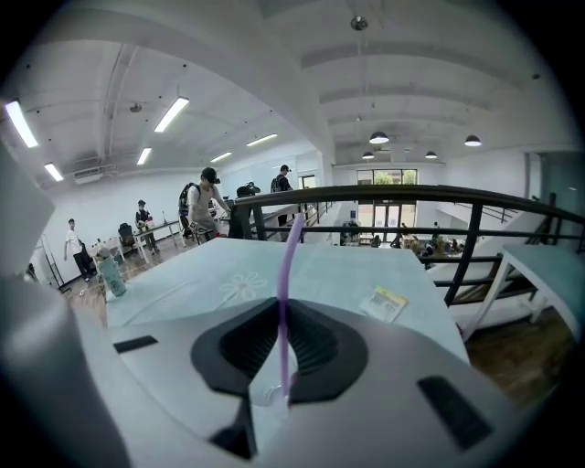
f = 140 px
### Please tell me whether point (207, 295) or point (207, 176) is farther from the camera. Answer in a sentence.
The farther one is point (207, 176).

### Looking at this photo, what's the depth of point (336, 128)? Tell me briefly.
Roughly 4.07 m from the viewpoint.

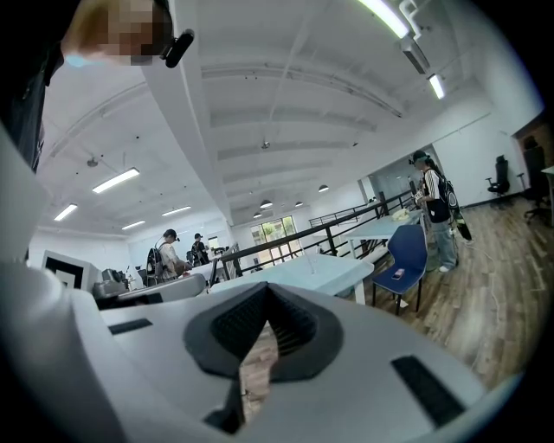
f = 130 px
### Please tell me whether point (273, 234) or point (196, 200) is farther from the camera. Answer in a sentence.
The farther one is point (273, 234).

### Looking at this photo, what's the depth of point (363, 270)? Tell me briefly.
Roughly 0.76 m from the viewpoint.

